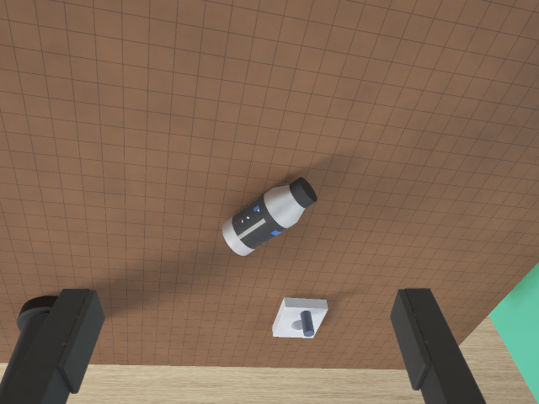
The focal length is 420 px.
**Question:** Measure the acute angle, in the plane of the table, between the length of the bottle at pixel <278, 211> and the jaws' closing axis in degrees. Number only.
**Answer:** 42

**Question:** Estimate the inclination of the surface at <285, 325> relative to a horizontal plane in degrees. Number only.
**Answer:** 0

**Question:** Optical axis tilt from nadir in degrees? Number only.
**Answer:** 42

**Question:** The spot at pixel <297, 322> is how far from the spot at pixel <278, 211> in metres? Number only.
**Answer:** 0.269

